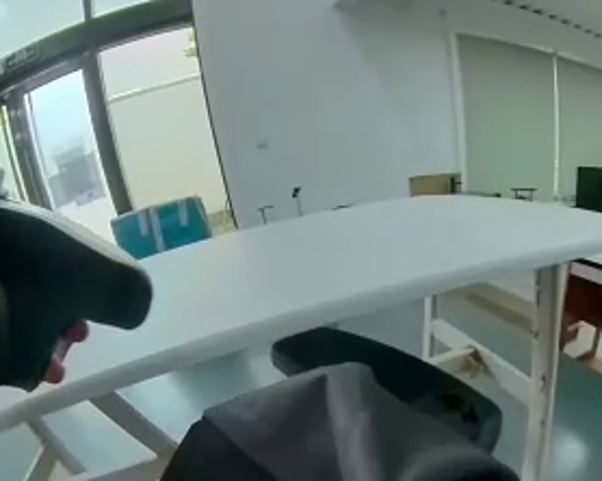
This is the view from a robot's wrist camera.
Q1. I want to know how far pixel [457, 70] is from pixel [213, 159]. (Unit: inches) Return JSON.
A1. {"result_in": 98.1}

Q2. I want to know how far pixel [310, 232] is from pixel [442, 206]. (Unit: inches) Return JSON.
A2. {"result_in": 9.6}

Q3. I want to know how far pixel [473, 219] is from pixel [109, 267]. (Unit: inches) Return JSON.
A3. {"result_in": 15.1}

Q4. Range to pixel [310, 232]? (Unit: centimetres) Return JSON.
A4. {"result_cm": 49.7}

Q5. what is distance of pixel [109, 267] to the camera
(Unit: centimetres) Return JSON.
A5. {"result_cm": 12.9}

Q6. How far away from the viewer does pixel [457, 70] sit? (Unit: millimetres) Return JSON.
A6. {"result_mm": 3127}

